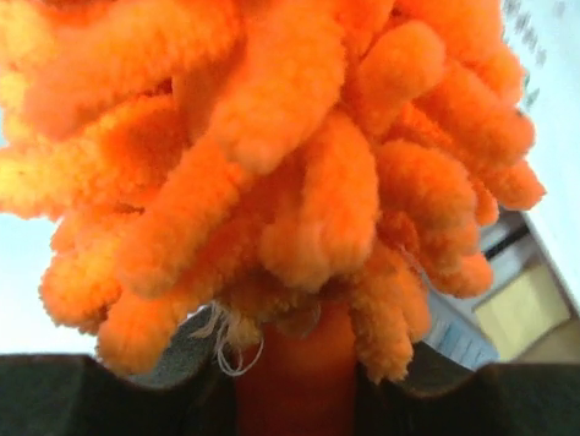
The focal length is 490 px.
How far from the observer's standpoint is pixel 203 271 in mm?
70

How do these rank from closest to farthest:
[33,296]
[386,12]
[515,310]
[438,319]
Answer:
[386,12]
[33,296]
[438,319]
[515,310]

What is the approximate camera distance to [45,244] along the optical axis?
27.8cm

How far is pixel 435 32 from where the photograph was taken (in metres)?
0.07

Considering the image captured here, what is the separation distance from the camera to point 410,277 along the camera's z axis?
80 mm

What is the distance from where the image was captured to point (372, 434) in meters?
0.08

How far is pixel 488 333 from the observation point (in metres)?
0.36

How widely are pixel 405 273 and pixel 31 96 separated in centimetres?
6.0

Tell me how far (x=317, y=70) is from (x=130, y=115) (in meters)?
0.03

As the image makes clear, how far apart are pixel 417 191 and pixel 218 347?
0.05 meters

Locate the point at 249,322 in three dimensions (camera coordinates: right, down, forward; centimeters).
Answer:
(-0.7, 1.8, 8.4)

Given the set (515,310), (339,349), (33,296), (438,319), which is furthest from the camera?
(515,310)

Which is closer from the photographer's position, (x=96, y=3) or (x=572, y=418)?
(x=572, y=418)

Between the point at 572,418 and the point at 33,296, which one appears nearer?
the point at 572,418

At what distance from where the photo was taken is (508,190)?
0.08 meters

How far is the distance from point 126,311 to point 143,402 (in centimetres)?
2.3

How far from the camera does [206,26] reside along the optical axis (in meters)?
0.06

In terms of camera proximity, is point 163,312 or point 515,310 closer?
point 163,312

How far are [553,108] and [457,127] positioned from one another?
0.637 ft

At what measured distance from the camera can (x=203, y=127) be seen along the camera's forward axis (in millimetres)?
69

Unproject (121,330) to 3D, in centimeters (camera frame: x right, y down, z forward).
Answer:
(-2.3, 1.5, 6.7)

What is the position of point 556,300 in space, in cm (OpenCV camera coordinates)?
(21.7, 6.7, 38.5)

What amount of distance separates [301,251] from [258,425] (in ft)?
0.15
